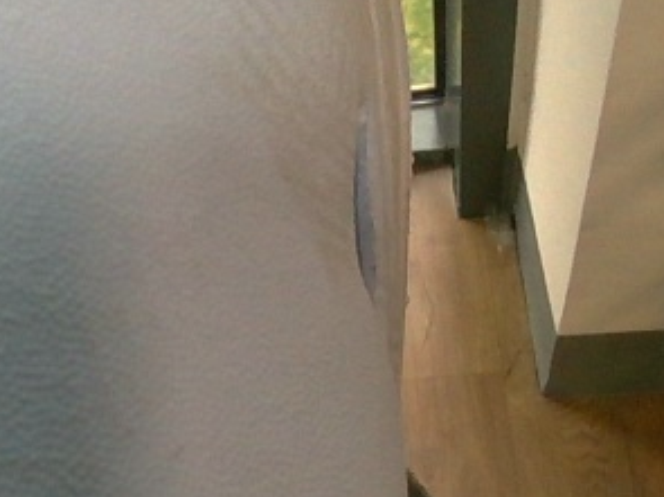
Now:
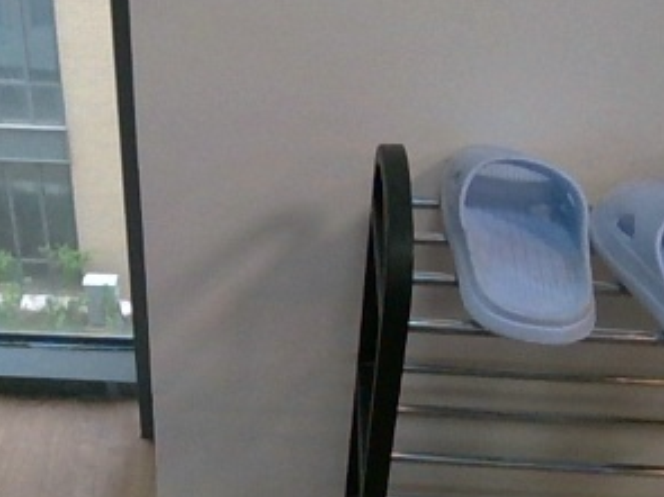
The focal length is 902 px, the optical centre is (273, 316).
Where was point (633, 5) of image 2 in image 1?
out of view
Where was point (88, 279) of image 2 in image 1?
out of view
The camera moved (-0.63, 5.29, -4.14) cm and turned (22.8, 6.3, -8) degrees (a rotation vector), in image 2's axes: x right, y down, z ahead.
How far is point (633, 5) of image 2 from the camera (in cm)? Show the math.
In image 1: out of view, so can't triangulate
Depth ≈ 59.5 cm
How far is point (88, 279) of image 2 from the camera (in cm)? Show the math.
In image 1: out of view, so can't triangulate
Depth ≈ 132.8 cm
